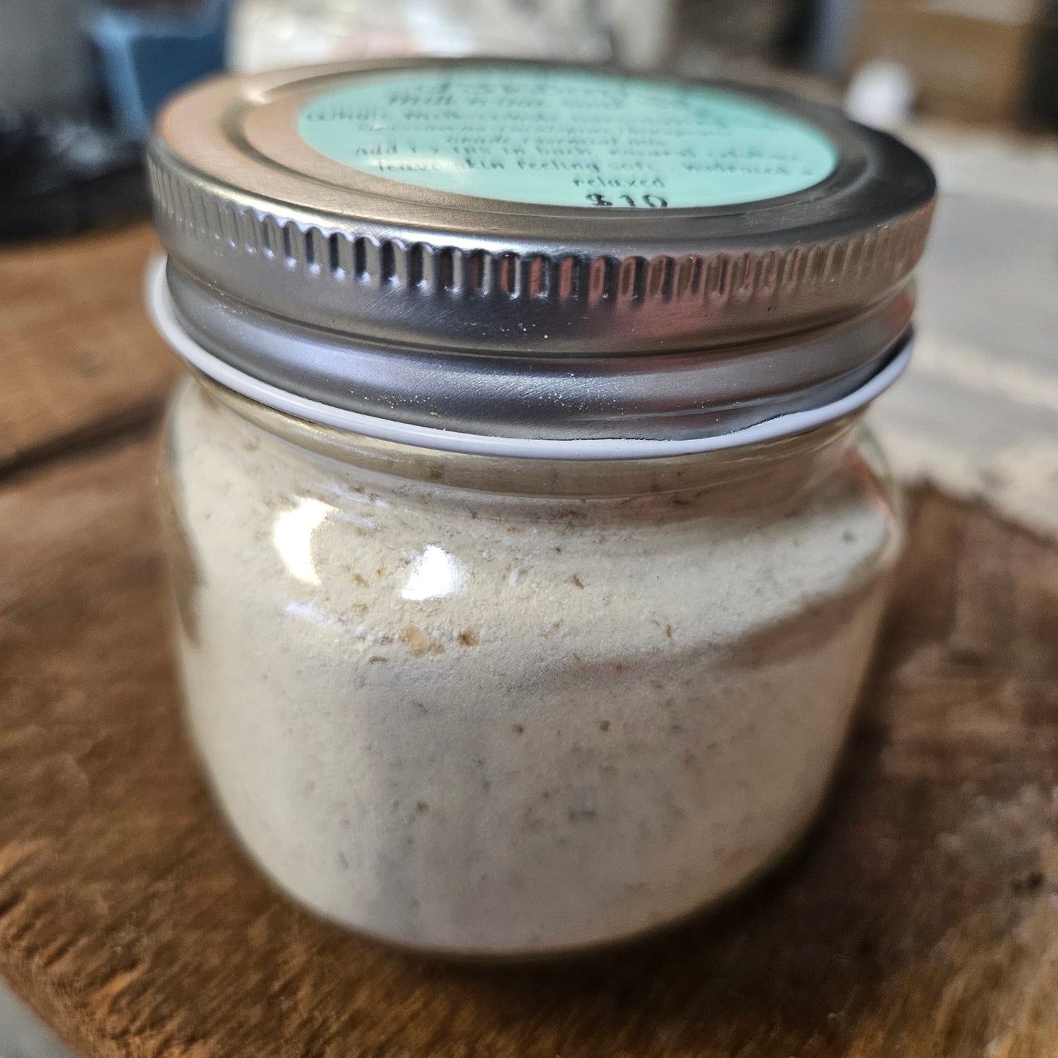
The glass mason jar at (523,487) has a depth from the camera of 14.3cm.
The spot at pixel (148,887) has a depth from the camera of 17.1cm.
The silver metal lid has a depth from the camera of 13.2cm.
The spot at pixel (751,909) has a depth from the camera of 17.4cm.
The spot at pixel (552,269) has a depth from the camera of 13.2cm.
